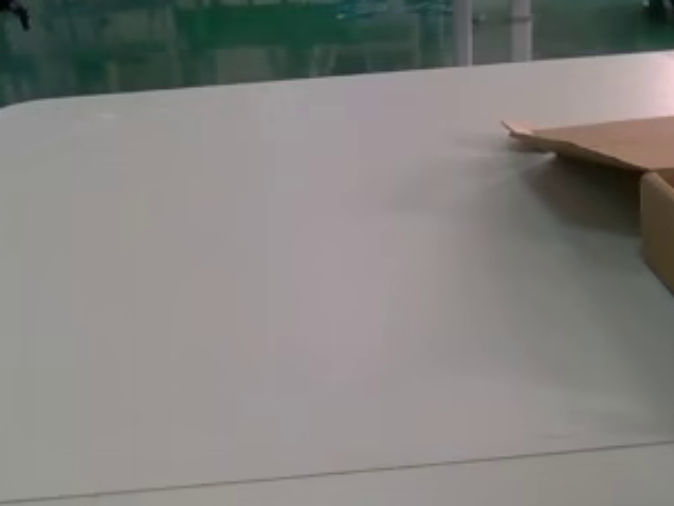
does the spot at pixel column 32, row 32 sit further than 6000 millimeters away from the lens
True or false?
false
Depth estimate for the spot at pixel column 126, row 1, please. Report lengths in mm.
Roughly 4469 millimeters.
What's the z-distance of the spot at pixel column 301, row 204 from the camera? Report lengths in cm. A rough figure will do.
Somewhere near 62 centimeters.
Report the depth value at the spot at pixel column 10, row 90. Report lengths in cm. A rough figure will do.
It's 333 centimeters away.
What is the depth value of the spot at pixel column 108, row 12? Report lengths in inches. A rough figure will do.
I'd say 169 inches.
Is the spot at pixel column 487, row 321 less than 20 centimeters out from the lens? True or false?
false
